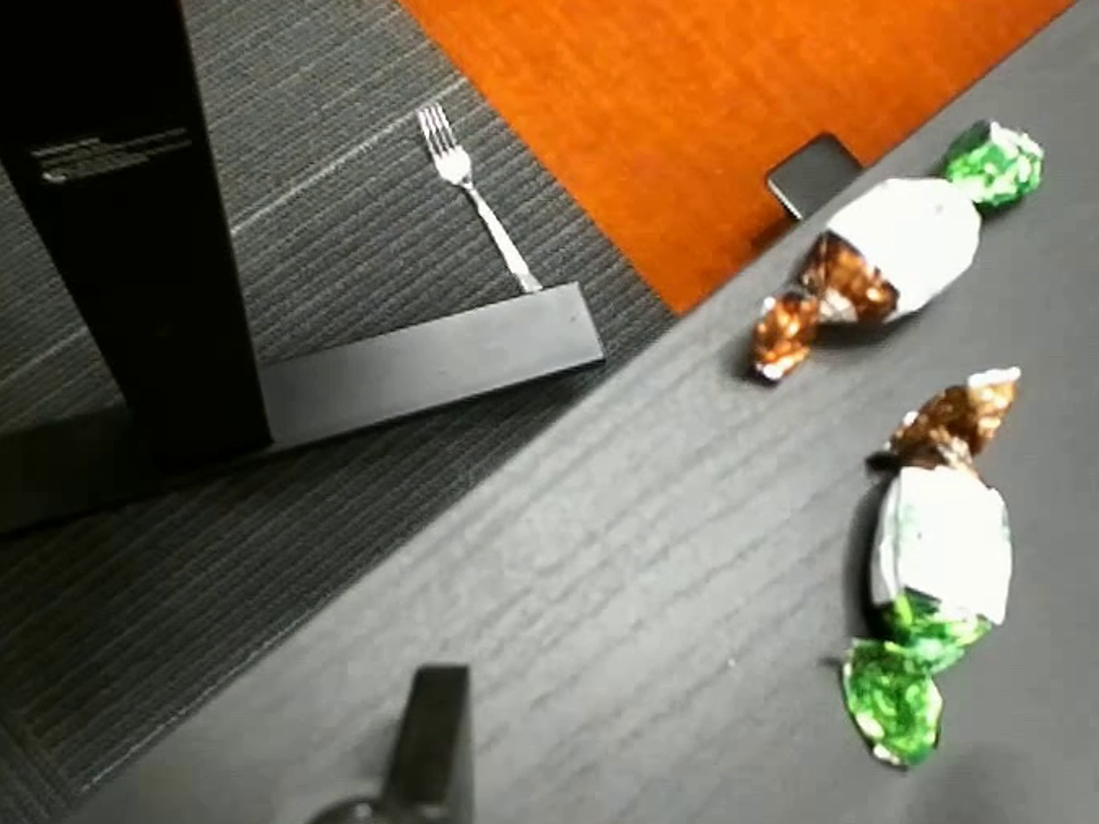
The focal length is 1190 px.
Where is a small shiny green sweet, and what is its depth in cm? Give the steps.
Location: (992, 158)
Edge pixels: (962, 135), (1027, 192)
Size in pixels = √((1027 − 962)² + (192 − 135)²) = 86 px
Actual size ≈ 1.6 cm
Distance = focal length × actual size / size in pixels = 1190 × 1.6 / 86 = 22.1 cm
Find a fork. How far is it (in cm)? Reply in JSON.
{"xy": [451, 158], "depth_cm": 103.2}
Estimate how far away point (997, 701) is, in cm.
19.3
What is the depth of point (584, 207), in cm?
104.4
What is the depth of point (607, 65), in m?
1.08
